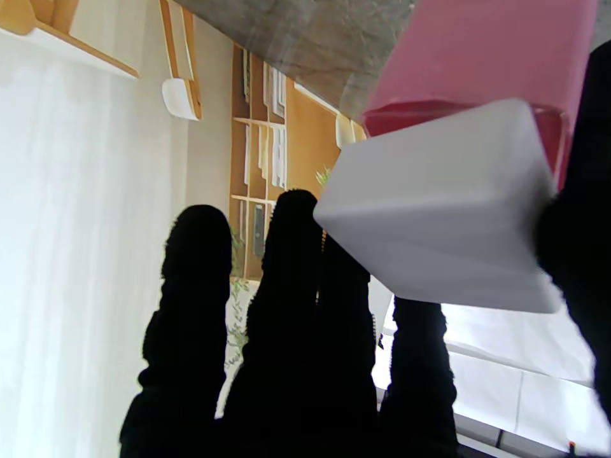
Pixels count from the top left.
Which of the spot at pixel (331,90) and the spot at pixel (101,408) is at the greater distance from the camera?
spot at pixel (331,90)
Has the spot at pixel (6,290) got more than 10 cm of space between it and the camera?
yes
Find the real distance, not the image one, between the spot at pixel (212,102) and the spot at pixel (52,249). In cm, please.
25.5
If I drew a straight line from the spot at pixel (101,408) to the spot at pixel (0,215), how long would it be, in cm?
20.0
Given the spot at pixel (0,215) and the spot at pixel (251,64), return the one farther from the camera.
spot at pixel (251,64)
Looking at this photo, is the spot at pixel (212,102) or the spot at pixel (52,249) farther from where the picture was taken?
spot at pixel (212,102)
Can you measure the spot at pixel (331,90) to the spot at pixel (251,64), in cm?
14.9
